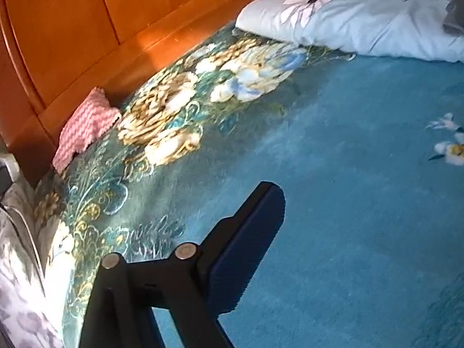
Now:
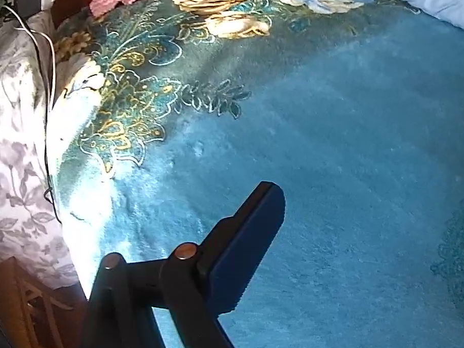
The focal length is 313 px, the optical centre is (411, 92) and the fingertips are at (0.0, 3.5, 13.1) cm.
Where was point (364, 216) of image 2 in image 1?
out of view
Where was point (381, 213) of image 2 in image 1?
out of view
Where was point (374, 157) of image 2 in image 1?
[313, 275]
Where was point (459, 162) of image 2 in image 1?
[420, 250]
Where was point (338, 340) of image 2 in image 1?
out of view
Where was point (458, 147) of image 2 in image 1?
[416, 228]
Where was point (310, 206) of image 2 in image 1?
out of view
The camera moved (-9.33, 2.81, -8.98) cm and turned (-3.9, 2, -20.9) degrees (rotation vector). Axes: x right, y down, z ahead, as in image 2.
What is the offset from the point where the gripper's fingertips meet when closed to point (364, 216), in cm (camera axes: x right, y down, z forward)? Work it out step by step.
In image 1: out of view, so can't triangulate
Depth: about 24.9 cm
Right of the camera: about -3.9 cm
Down from the camera: about 10.5 cm
From the fingertips = (right, down, depth) - fingertips = (-3.9, 10.5, 24.9) - (0.0, 3.5, 13.1) = (-3.9, 7.0, 11.8) cm
Between the fingers? no
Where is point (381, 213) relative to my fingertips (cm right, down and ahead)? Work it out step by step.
In image 1: out of view, so can't triangulate
Depth: about 25.5 cm
Right of the camera: about -2.6 cm
Down from the camera: about 10.5 cm
From the fingertips = (right, down, depth) - fingertips = (-2.6, 10.5, 25.5) - (0.0, 3.5, 13.1) = (-2.6, 7.0, 12.4) cm
Between the fingers? no
